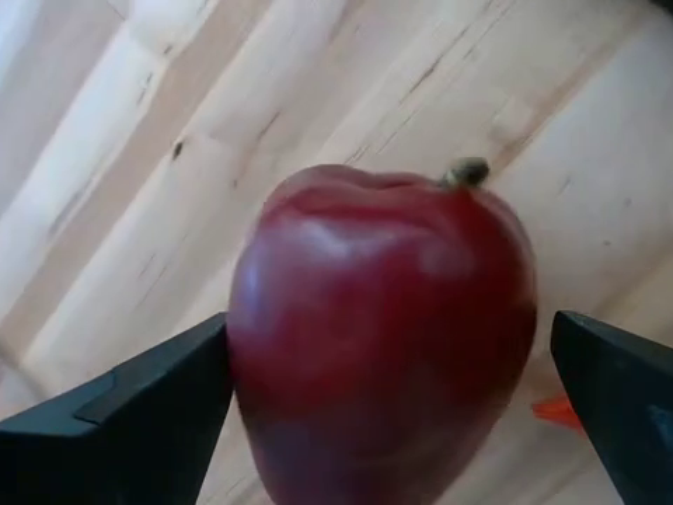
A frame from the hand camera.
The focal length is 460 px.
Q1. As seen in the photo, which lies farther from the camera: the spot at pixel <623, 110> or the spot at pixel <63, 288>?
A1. The spot at pixel <63, 288>, by depth.

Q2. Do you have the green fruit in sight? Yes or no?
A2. No

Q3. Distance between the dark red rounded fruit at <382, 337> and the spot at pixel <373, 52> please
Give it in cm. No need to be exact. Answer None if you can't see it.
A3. Around 10 cm.

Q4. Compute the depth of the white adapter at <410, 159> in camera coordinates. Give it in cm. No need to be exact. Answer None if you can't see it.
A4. None

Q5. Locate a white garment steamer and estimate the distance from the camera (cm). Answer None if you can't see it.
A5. None

